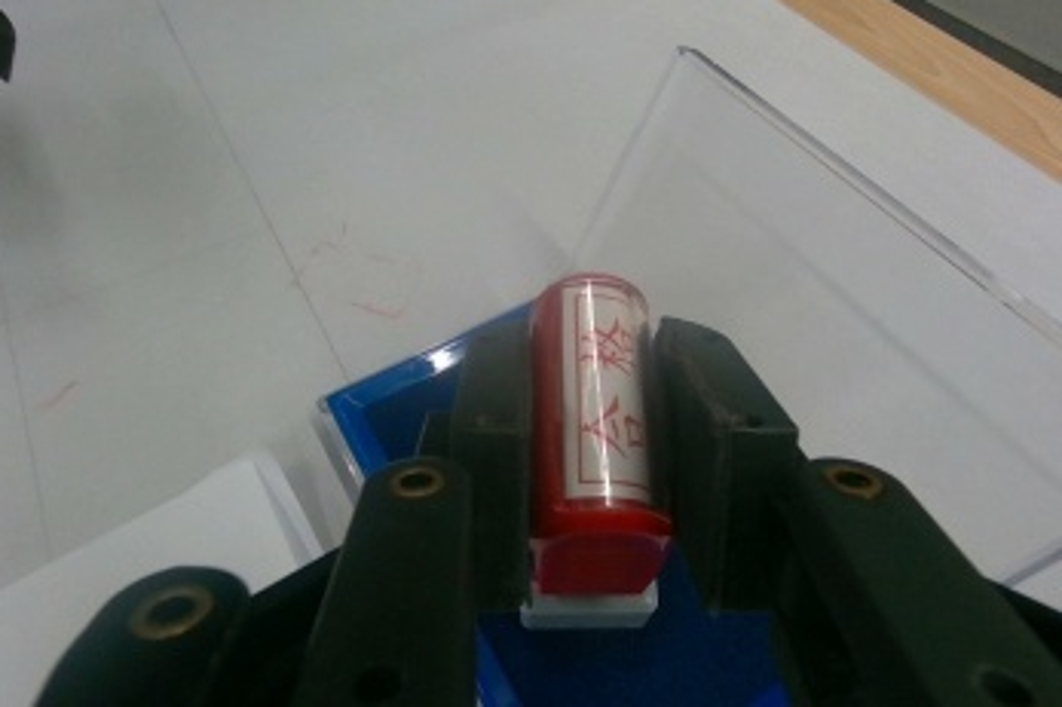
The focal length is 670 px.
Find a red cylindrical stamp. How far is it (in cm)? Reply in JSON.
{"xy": [601, 524], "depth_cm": 8.2}
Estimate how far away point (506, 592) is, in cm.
7.8
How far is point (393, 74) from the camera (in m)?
0.313
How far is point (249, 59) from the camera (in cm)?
31.7
